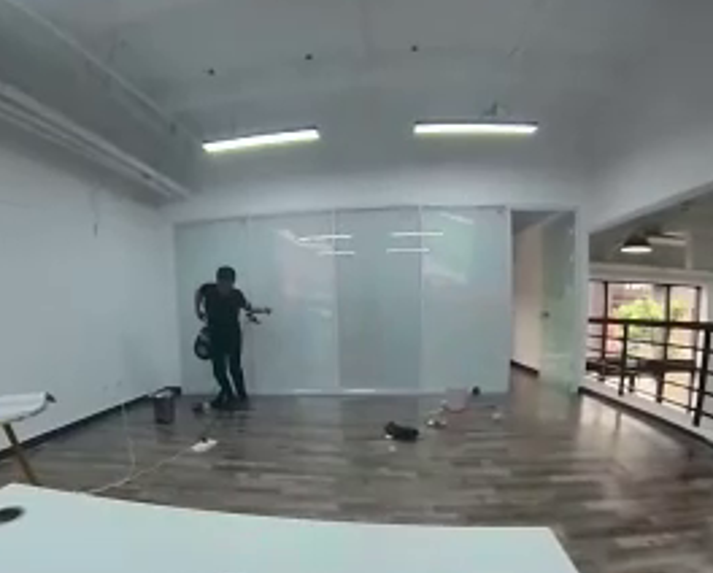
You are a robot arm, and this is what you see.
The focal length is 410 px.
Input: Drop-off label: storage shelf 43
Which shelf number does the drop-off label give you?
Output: Shelf 43
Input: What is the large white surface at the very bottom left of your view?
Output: It is a white tabletop.
Input: distance between the spot at x=374, y=168 and the spot at x=36, y=112 (m)?
Output: 3.4 m.
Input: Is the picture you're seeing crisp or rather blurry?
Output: Rather blurry
Input: How far off is the spot at x=603, y=428 from whoever took this picture (m)?
Output: 3.1 m.
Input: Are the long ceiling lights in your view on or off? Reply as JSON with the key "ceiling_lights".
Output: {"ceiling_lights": "on"}
Input: Please estimate how far the person near x=222, y=333 lies from the spot at x=449, y=485. Give it in m.
Output: 2.7 m.
